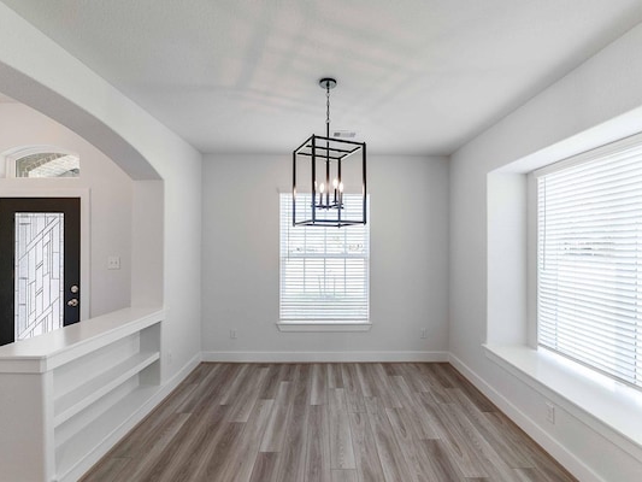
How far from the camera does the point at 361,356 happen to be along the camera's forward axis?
4.98m

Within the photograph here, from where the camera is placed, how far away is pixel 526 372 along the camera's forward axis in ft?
9.96

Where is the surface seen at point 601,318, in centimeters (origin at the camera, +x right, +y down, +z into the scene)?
(206, 57, 283)

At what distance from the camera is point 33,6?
1908mm

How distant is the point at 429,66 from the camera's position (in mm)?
2502

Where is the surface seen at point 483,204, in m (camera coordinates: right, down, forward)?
(1.66, -0.37, 3.94)

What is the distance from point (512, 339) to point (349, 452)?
2060mm

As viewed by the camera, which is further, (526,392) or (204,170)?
(204,170)

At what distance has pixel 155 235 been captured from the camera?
381 cm

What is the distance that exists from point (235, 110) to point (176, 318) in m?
2.28

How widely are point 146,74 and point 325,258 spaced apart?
119 inches

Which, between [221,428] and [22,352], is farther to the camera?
[221,428]

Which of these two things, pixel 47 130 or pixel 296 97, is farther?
pixel 47 130

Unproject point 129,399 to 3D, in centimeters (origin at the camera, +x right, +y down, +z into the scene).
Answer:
(-170, 140, 345)

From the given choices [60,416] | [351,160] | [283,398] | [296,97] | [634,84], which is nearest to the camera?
[634,84]

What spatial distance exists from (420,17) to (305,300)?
3.69 meters

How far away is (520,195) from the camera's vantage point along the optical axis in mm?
3840

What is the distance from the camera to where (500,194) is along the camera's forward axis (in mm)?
3838

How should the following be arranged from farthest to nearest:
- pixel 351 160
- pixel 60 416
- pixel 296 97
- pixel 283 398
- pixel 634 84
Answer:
pixel 351 160, pixel 283 398, pixel 296 97, pixel 60 416, pixel 634 84

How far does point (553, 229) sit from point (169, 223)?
12.0 ft

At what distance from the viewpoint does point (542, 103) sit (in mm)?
2872

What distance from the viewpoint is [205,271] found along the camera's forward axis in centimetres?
499

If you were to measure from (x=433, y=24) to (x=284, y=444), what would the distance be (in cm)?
292
